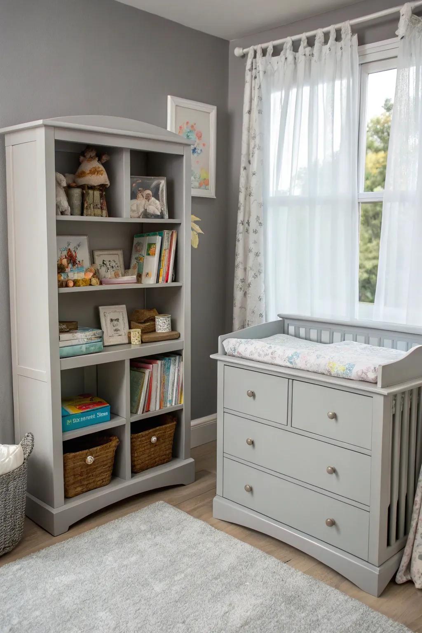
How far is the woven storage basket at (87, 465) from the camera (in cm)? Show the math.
Edges: (90, 435), (90, 491)
True span ≈ 25.4 cm
Span in pixels = 491 - 435 = 56 px
Focal length ≈ 560 px
Depth = focal length * true span / span in pixels = 560 * 25.4 / 56 = 254.0 cm
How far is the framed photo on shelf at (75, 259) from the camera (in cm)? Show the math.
Edges: (73, 235), (73, 278)
True span ≈ 19.4 cm
Span in pixels = 278 - 235 = 43 px
Depth = focal length * true span / span in pixels = 560 * 19.4 / 43 = 252.7 cm
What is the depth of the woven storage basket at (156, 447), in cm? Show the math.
Edges: (173, 415), (132, 473)
True span ≈ 35.3 cm
Span in pixels = sqrt((173 - 132)^2 + (473 - 415)^2) = 71 px
Depth = focal length * true span / span in pixels = 560 * 35.3 / 71 = 278.4 cm
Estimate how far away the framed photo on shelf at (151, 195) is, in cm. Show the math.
Edges: (149, 176), (149, 218)
True span ≈ 20.5 cm
Span in pixels = 218 - 176 = 42 px
Depth = focal length * true span / span in pixels = 560 * 20.5 / 42 = 273.3 cm
